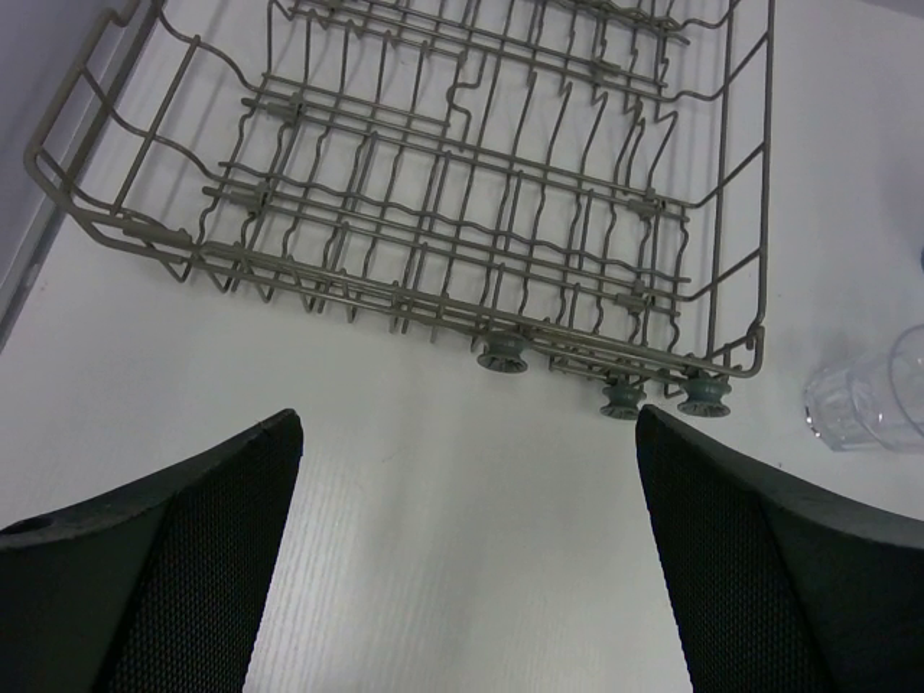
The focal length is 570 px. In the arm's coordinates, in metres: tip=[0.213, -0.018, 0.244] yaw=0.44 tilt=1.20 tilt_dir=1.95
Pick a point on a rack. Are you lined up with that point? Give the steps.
Rack: at (498, 173)
Going straight down, the gripper lands at: (415, 488)
Error right in the picture ≈ 0.059 m
Error up in the picture ≈ 0.242 m
Picture right, in the arm's axes = (cos(yaw), sin(yaw)) = (cos(0.44), sin(0.44)) = (0.905, 0.426)
Picture up, in the arm's axes = (-sin(yaw), cos(yaw)) = (-0.426, 0.905)
Move = error right * picture right + error up * picture up = 0.059 * (0.905, 0.426) + 0.242 * (-0.426, 0.905) = (-0.050, 0.244) m
Goal = tip + move = (0.213, -0.018) + (-0.050, 0.244) = (0.163, 0.226) m
Length of the move = sqrt((-0.050)^2 + 0.244^2) = 0.249 m
Lined up (within 0.02 m)? 0.249 >= 0.02, so no
